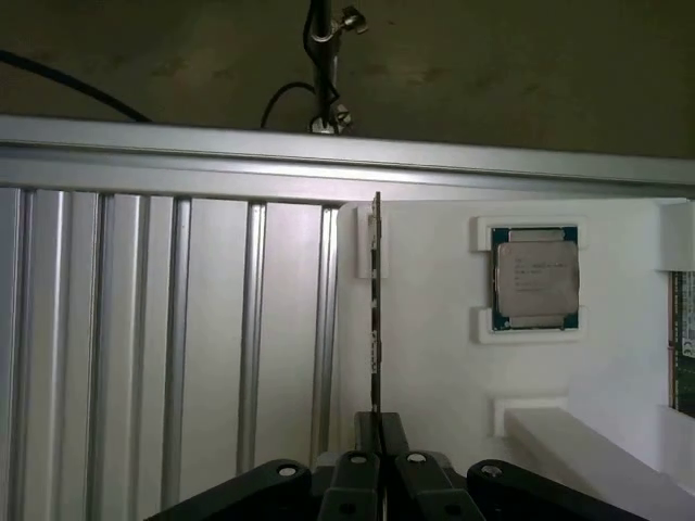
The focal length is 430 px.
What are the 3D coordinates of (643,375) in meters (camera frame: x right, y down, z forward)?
(0.160, 0.059, 0.227)

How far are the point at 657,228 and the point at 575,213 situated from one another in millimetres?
45

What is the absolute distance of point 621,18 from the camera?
1142 mm

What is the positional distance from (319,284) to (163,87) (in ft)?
3.509

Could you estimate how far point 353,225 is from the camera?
8.46 inches

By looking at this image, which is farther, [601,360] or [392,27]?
[392,27]

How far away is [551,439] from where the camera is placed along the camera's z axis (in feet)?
0.614

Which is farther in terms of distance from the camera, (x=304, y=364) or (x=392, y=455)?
(x=304, y=364)

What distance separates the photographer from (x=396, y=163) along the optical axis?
231 mm

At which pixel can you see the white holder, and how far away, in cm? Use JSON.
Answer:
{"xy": [434, 358], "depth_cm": 22.2}

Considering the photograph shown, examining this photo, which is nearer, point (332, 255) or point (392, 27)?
point (332, 255)

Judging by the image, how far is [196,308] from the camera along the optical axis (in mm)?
228

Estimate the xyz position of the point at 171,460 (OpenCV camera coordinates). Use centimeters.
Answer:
(-9.5, 10.5, 22.8)

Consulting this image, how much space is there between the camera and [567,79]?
112.7 centimetres

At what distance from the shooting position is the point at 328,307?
0.229 m

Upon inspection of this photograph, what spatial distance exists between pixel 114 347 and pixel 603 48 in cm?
137.3

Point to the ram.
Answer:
[375, 315]

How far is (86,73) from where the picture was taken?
3.523 ft
